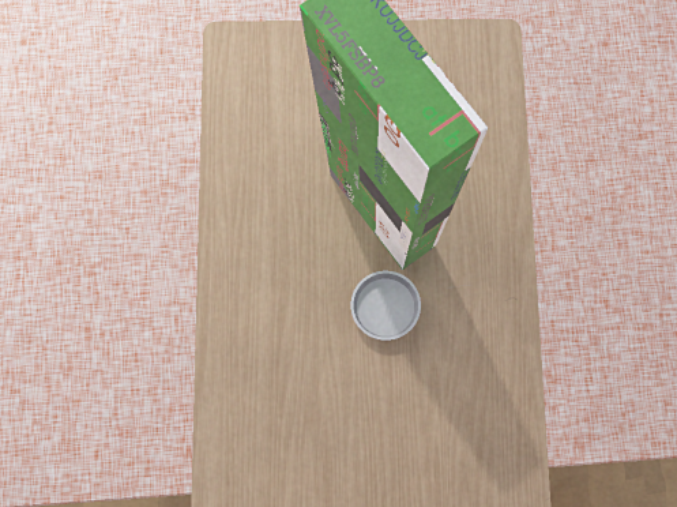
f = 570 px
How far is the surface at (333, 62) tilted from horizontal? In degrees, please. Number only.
90
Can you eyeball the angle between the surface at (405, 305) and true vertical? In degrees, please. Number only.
90
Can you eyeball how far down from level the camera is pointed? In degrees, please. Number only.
76
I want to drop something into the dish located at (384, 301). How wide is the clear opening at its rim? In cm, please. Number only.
6
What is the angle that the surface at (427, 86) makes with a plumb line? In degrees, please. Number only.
90
